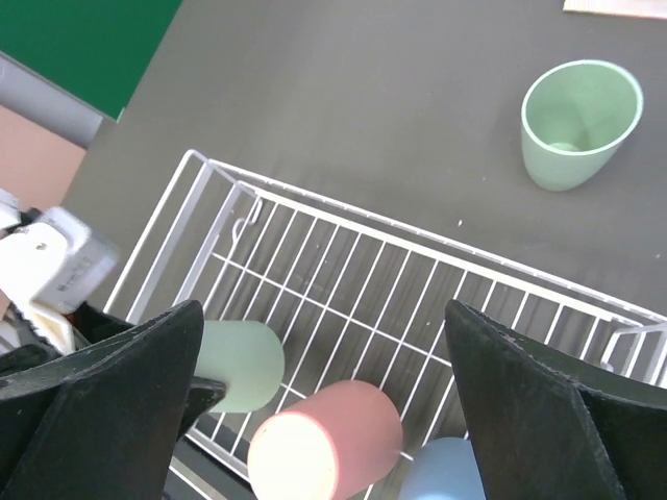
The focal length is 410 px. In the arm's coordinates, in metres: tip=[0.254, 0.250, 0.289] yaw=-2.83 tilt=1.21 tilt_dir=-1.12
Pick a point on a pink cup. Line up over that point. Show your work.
Pink cup: at (325, 448)
Spot straight below the gripper: (424, 355)
Gap right in the image: about -0.039 m
Gap up in the image: about -0.062 m
Image right, in the arm's axes = (cos(yaw), sin(yaw)) = (cos(-2.83), sin(-2.83)) = (-0.952, -0.307)
Image up, in the arm's axes = (-sin(yaw), cos(yaw)) = (0.307, -0.952)
Move = gap right * image right + gap up * image up = -0.039 * (-0.952, -0.307) + (-0.062) * (0.307, -0.952) = (0.018, 0.071) m
New position = tip + move = (0.254, 0.250) + (0.018, 0.071) = (0.272, 0.321) m
Distance to move = sqrt(0.018^2 + 0.071^2) = 0.073 m
Already lined up (within 0.02 m)? 0.073 >= 0.02, so no
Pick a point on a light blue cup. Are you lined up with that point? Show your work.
Light blue cup: at (443, 473)
Spot straight below the gripper: (424, 355)
Gap right in the image: about 0.022 m
Gap up in the image: about -0.081 m
Image right, in the arm's axes = (cos(yaw), sin(yaw)) = (cos(-2.83), sin(-2.83)) = (-0.952, -0.307)
Image up, in the arm's axes = (-sin(yaw), cos(yaw)) = (0.307, -0.952)
Move = gap right * image right + gap up * image up = 0.022 * (-0.952, -0.307) + (-0.081) * (0.307, -0.952) = (-0.046, 0.070) m
New position = tip + move = (0.254, 0.250) + (-0.046, 0.070) = (0.208, 0.320) m
Distance to move = sqrt((-0.046)^2 + 0.070^2) = 0.084 m
Lined up (within 0.02 m)? 0.084 >= 0.02, so no
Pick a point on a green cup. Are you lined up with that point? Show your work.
Green cup: at (582, 108)
Spot straight below the gripper: (424, 355)
Gap right in the image: about 0.155 m
Gap up in the image: about 0.197 m
Image right, in the arm's axes = (cos(yaw), sin(yaw)) = (cos(-2.83), sin(-2.83)) = (-0.952, -0.307)
Image up, in the arm's axes = (-sin(yaw), cos(yaw)) = (0.307, -0.952)
Move = gap right * image right + gap up * image up = 0.155 * (-0.952, -0.307) + 0.197 * (0.307, -0.952) = (-0.087, -0.235) m
New position = tip + move = (0.254, 0.250) + (-0.087, -0.235) = (0.167, 0.015) m
Distance to move = sqrt((-0.087)^2 + (-0.235)^2) = 0.251 m
Lined up (within 0.02 m)? 0.251 >= 0.02, so no
